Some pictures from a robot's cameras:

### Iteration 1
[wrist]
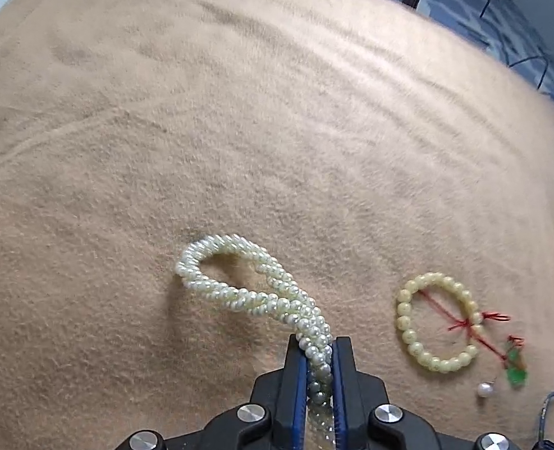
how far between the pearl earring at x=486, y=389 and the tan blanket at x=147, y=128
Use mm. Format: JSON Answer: {"estimate_mm": 244}

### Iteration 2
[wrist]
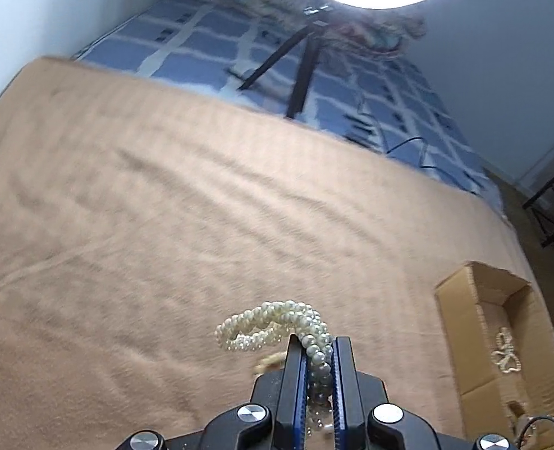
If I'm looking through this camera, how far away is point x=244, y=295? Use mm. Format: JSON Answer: {"estimate_mm": 309}
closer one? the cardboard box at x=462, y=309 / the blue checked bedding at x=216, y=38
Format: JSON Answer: {"estimate": "cardboard box"}
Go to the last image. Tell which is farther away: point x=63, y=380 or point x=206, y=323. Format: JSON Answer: {"estimate": "point x=206, y=323"}

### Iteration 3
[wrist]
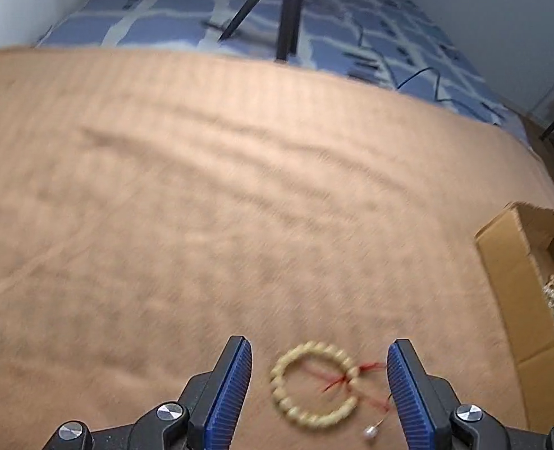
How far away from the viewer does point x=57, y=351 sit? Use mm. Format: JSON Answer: {"estimate_mm": 180}

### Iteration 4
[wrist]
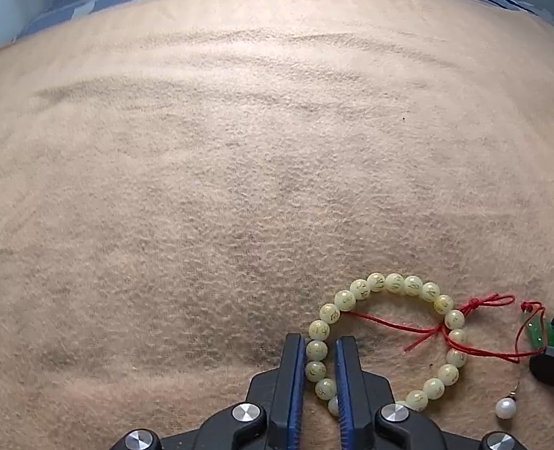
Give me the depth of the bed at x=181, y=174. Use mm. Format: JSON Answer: {"estimate_mm": 163}
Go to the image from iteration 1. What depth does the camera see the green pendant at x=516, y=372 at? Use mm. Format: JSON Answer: {"estimate_mm": 170}

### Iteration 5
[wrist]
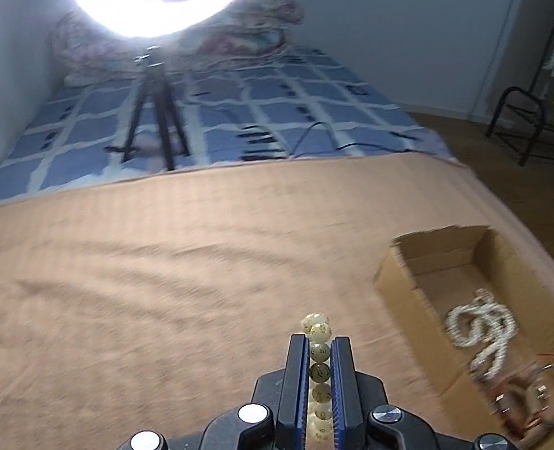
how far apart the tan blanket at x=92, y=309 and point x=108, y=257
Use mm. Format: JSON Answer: {"estimate_mm": 72}
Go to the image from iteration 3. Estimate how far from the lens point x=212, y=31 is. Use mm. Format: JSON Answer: {"estimate_mm": 485}
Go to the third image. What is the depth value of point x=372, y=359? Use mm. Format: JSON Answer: {"estimate_mm": 231}
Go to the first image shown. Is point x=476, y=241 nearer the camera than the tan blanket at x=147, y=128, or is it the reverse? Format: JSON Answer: {"estimate": "tan blanket at x=147, y=128"}
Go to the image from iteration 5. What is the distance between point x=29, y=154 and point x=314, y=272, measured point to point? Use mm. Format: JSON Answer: {"estimate_mm": 633}
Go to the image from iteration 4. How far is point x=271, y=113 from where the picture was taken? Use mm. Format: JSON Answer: {"estimate_mm": 187}
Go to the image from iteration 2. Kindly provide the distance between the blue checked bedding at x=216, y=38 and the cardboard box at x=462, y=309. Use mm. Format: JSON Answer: {"estimate_mm": 723}
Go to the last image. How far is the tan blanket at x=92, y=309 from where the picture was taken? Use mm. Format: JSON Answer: {"estimate_mm": 313}
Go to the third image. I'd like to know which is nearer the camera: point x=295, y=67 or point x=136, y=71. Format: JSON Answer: {"estimate": "point x=136, y=71"}
